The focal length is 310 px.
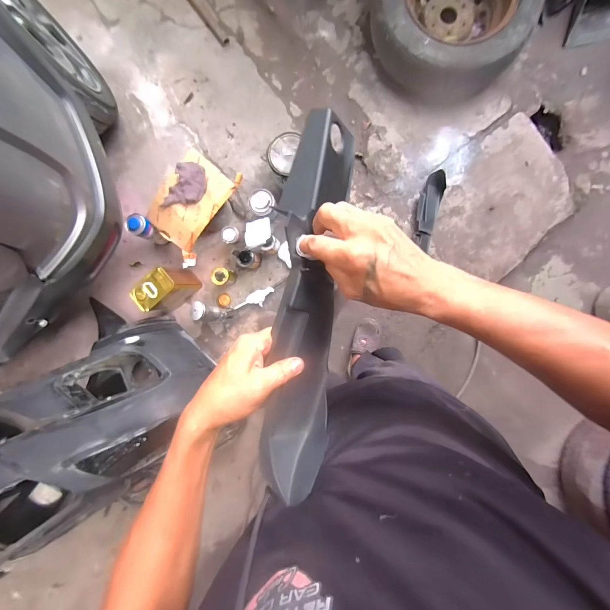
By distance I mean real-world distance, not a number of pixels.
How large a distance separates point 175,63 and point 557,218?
172.9 centimetres

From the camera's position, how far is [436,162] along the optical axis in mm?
1250

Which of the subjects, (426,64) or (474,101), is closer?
(426,64)

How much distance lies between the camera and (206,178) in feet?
3.663

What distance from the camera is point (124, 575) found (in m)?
0.292

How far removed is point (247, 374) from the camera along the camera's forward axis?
0.315 metres

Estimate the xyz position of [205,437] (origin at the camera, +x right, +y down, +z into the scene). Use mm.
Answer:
(-103, 138, 317)

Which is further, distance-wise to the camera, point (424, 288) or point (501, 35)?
point (501, 35)

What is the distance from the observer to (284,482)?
1.147 feet

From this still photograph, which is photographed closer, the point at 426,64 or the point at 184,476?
the point at 184,476

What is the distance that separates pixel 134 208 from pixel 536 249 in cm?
172.8

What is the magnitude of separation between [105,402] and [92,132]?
0.886 meters

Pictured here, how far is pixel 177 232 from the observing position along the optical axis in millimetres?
1154

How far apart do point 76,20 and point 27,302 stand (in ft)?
4.274

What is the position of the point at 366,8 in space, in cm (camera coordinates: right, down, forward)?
(25.0, -120.5, 124.5)

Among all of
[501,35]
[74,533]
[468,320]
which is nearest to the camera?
[468,320]

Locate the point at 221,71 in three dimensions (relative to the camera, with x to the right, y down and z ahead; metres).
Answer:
(-0.357, -0.999, 1.309)

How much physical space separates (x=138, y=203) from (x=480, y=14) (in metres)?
1.586

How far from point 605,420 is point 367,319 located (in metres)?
1.006

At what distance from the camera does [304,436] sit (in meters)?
0.391

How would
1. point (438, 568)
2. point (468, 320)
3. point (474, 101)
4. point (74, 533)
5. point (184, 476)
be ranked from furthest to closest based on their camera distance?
1. point (74, 533)
2. point (474, 101)
3. point (184, 476)
4. point (468, 320)
5. point (438, 568)

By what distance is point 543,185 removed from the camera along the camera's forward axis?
46.92 inches

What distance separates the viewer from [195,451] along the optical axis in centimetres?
31.4
